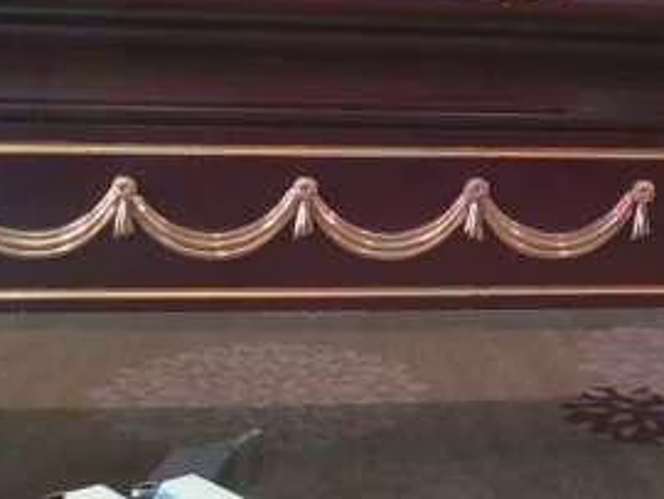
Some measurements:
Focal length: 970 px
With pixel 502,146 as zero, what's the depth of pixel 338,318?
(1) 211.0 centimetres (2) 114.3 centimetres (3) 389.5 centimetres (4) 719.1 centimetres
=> (2) 114.3 centimetres
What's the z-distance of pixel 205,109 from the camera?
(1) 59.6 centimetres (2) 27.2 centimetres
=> (1) 59.6 centimetres
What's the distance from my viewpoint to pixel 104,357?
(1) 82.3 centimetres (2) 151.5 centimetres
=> (2) 151.5 centimetres
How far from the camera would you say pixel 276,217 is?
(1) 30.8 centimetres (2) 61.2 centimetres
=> (2) 61.2 centimetres
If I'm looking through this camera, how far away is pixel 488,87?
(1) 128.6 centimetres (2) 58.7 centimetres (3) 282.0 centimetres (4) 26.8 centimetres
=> (2) 58.7 centimetres
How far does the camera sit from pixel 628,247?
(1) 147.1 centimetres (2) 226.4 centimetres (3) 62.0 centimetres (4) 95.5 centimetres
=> (3) 62.0 centimetres
